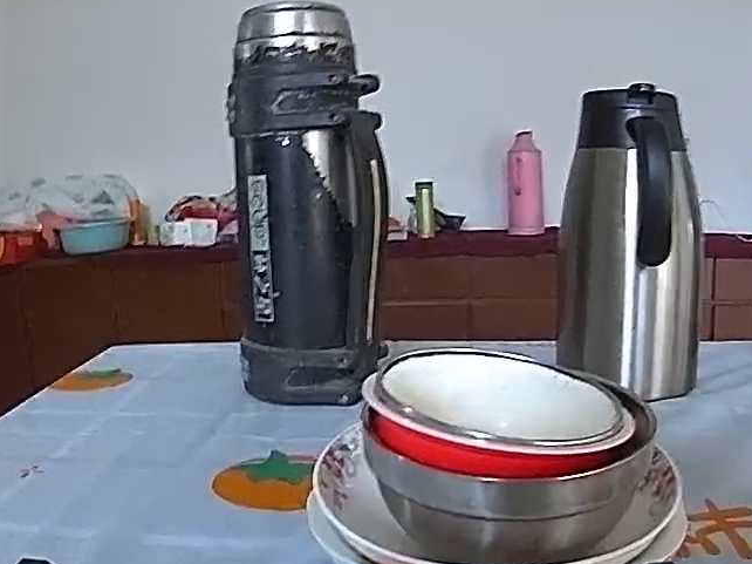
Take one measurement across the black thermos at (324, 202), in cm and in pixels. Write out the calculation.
Physical span ≈ 12.2 cm
Endpoints: (237, 207), (388, 199)
Apparent span = √((388 - 237)² + (207 - 199)²) = 151 px
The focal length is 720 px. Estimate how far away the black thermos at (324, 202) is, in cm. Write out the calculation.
Depth = focal length · physical span / apparent span = 720 · 12.2 / 151 = 58.2 cm
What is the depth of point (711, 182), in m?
2.362
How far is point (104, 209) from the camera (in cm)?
259.3
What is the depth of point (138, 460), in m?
0.483
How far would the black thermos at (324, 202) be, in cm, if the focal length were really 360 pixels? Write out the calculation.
Depth = focal length · physical span / apparent span = 360 · 12.2 / 151 = 29.1 cm
